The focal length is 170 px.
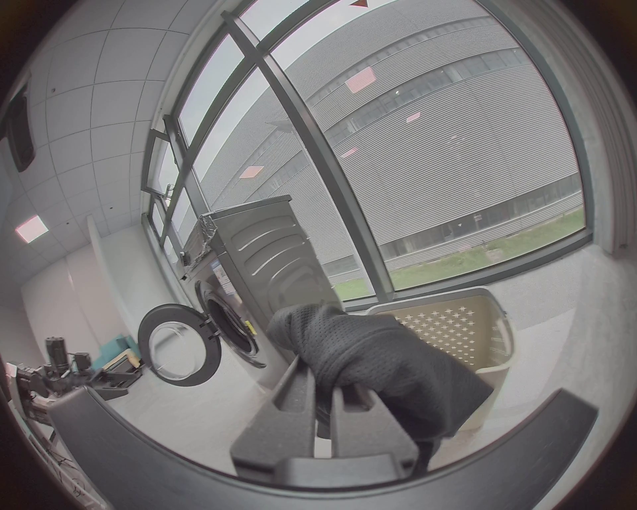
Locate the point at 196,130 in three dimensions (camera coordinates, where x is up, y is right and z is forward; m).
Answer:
(1.268, -1.255, 1.293)

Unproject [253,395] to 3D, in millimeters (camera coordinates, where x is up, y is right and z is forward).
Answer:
(-796, -371, 764)

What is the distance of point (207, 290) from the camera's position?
0.605 meters

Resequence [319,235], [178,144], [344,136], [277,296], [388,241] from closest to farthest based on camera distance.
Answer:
1. [277,296]
2. [344,136]
3. [388,241]
4. [319,235]
5. [178,144]

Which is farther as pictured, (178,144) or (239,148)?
(178,144)

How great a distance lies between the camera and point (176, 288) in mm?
3292

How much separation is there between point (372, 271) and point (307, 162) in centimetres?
75.8

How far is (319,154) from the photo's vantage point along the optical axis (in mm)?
809

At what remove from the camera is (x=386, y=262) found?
1026 mm

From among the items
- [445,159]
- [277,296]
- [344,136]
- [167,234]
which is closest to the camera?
[277,296]

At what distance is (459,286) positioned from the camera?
0.776 meters

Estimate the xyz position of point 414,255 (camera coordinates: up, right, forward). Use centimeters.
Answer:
(-0.5, 55.2, 92.7)

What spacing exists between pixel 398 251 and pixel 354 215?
1.159 feet

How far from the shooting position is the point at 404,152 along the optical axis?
2.396 ft

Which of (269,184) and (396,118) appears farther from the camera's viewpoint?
(269,184)

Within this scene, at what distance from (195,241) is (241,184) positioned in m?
1.078

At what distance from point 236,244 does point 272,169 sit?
877mm

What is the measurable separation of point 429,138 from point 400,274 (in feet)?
2.548

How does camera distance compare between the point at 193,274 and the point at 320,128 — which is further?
the point at 320,128

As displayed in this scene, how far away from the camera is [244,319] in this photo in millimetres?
493

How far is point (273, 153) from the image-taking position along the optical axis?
107.8 cm

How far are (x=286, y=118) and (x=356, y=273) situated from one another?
1136mm

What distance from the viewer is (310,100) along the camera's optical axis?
79.8 cm
